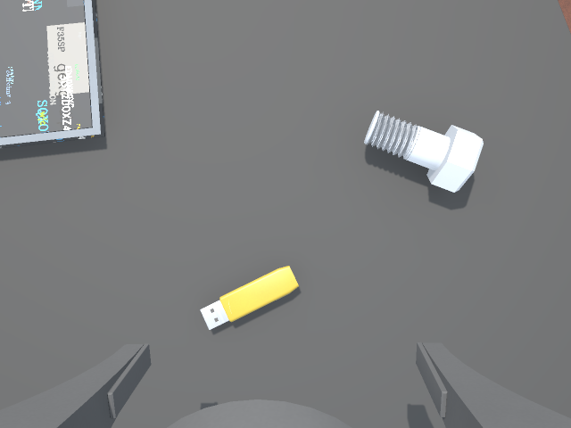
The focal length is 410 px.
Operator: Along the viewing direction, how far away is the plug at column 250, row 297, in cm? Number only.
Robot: 22
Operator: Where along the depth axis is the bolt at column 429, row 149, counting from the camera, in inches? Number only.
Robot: 8
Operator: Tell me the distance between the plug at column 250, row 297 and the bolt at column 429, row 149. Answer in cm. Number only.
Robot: 12
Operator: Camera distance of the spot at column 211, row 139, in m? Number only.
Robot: 0.24
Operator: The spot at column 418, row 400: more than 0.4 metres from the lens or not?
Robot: Nope.
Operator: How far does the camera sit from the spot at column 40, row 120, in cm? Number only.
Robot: 23
